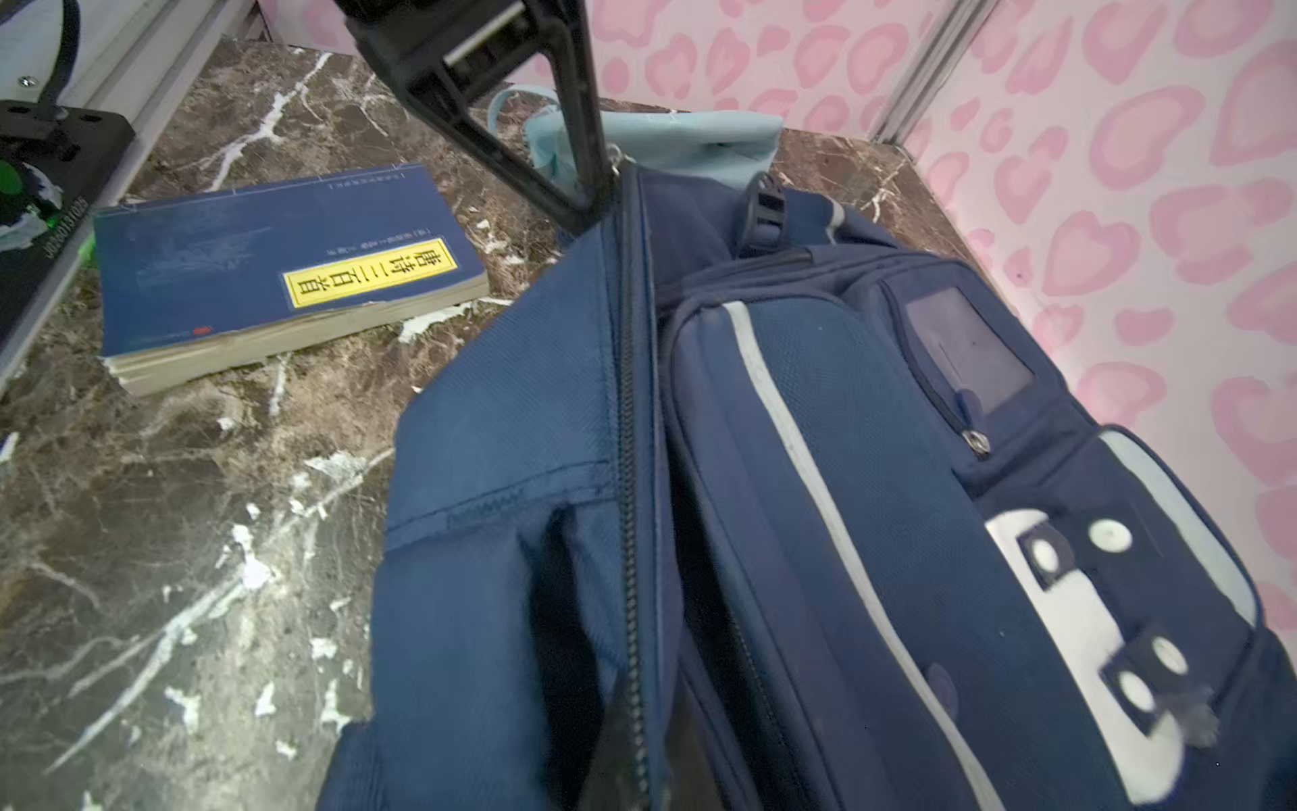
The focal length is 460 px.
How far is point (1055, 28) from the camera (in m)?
0.445
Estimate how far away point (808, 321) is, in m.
0.202
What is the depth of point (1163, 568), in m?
0.240
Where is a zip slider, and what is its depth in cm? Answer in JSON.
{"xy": [970, 407], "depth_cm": 26.3}
